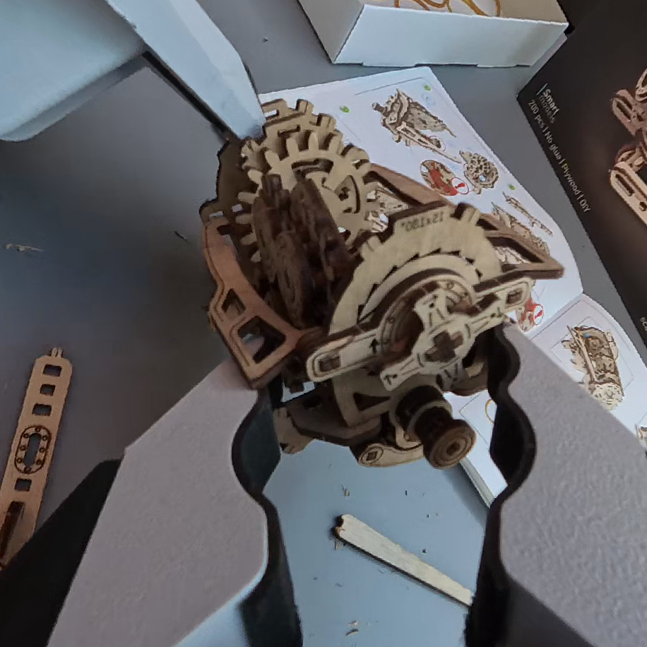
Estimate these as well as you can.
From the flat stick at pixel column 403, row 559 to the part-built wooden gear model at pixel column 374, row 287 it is 12.3 centimetres.
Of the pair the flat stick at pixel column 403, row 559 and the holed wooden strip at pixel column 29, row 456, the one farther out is the flat stick.
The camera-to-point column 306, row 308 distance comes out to 12.2 centimetres.
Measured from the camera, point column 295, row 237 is 13.0 centimetres away.
